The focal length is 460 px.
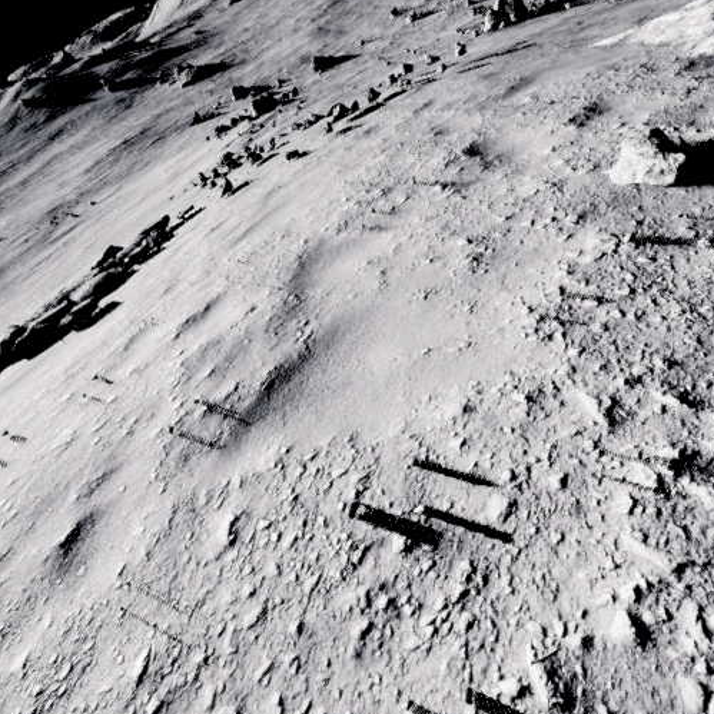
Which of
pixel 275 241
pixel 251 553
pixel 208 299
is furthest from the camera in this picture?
pixel 275 241

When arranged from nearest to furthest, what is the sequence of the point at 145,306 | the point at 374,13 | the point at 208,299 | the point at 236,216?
the point at 208,299
the point at 145,306
the point at 236,216
the point at 374,13

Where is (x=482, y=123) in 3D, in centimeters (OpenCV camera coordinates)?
(149, -277, 549)

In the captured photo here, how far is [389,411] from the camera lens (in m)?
2.19

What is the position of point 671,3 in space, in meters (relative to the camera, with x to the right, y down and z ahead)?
(6.03, -6.79, 9.01)

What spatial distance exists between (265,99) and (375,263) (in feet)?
117

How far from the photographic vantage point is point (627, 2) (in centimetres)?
1654

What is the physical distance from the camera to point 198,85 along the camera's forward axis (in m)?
70.4

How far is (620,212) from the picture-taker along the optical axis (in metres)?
2.76

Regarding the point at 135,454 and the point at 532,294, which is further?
the point at 135,454

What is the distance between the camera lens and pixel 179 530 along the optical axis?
2.17 m

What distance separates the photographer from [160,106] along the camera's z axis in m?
67.0

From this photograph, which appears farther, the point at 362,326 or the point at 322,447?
the point at 362,326

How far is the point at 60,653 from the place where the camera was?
1903 millimetres

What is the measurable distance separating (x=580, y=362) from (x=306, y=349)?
1.62 metres

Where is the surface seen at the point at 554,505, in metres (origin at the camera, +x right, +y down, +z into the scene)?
(0.64, 0.48, 1.51)

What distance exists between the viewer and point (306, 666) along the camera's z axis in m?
1.45

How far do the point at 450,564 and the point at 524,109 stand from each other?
5388 mm

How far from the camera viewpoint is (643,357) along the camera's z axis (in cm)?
185

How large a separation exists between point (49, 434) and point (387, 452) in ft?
10.8

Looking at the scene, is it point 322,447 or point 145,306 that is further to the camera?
point 145,306

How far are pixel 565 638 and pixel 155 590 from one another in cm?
162

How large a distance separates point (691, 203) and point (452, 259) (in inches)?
51.8
